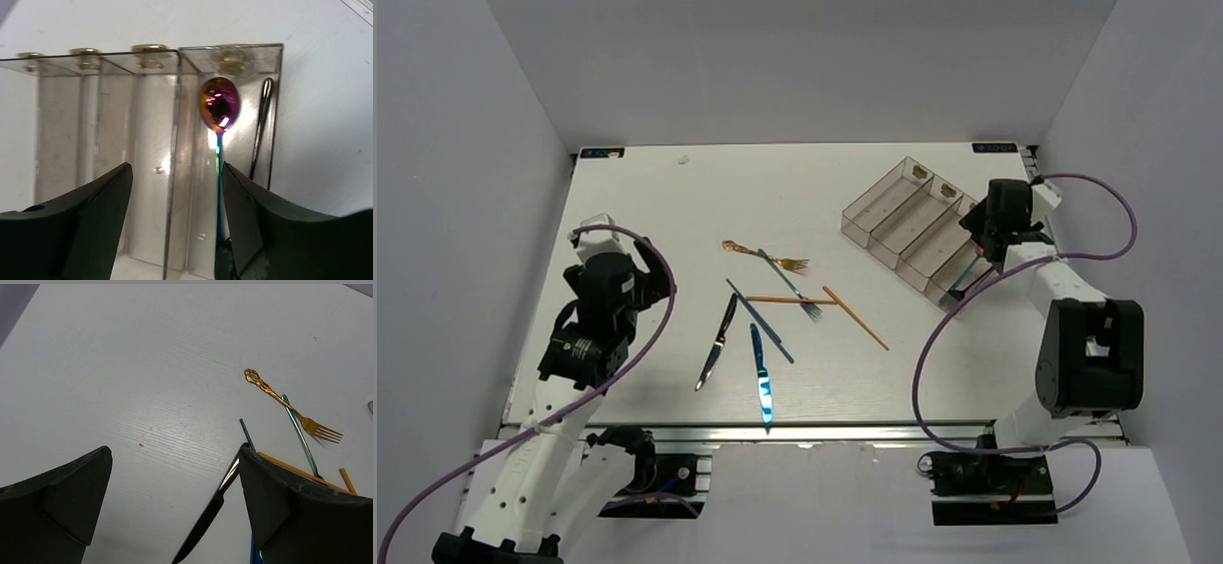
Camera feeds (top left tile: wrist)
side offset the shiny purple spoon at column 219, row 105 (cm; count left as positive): -4
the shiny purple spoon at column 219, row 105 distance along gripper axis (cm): 8
